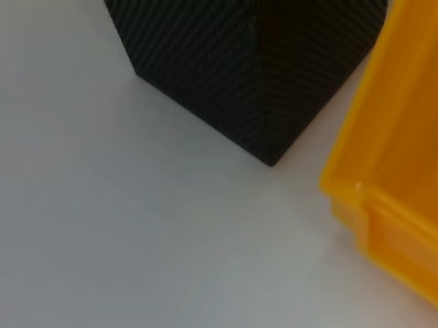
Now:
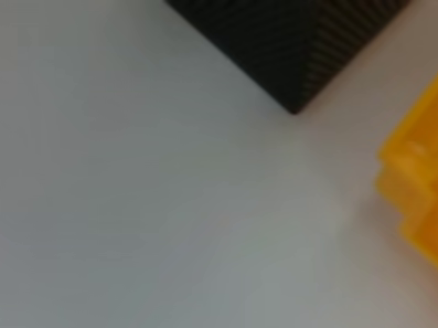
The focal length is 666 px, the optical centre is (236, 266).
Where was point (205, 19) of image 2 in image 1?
[189, 97]
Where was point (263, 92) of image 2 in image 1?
[243, 151]
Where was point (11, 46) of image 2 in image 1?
[36, 135]
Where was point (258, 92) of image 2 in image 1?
[239, 151]
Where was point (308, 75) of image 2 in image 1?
[272, 133]
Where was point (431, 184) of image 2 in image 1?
[363, 205]
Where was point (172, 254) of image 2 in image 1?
[175, 291]
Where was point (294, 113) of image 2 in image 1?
[270, 166]
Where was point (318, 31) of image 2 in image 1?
[270, 97]
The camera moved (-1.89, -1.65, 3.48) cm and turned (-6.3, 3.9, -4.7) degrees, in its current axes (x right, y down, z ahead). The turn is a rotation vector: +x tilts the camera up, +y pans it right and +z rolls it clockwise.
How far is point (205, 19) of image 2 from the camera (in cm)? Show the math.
Same point in image 1: (189, 97)
Lens distortion: small
Without the rotation = (189, 97) rotated by (6.3, -3.9, 4.7) degrees = (158, 10)
Parallax in x = 158 - 205 = -47 px
Pixels from centre = 158 - 236 = -78 px
Depth = (focal length × move right - pixels from centre × move ahead) / parallax = (666 × (-1.89) - (-78) × 3.48) / (-47) = (-1258.74 - (-271.44)) / (-47) = -987.3 / (-47) = 21.0 cm
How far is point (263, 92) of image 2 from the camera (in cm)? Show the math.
Same point in image 1: (243, 151)
Lens distortion: small
Without the rotation = (243, 151) rotated by (6.3, -3.9, 4.7) degrees = (210, 73)
Parallax in x = 210 - 263 = -53 px
Pixels from centre = 210 - 236 = -26 px
Depth = (focal length × move right - pixels from centre × move ahead) / parallax = (666 × (-1.89) - (-26) × 3.48) / (-53) = (-1258.74 - (-90.48)) / (-53) = -1168.26 / (-53) = 22.0 cm
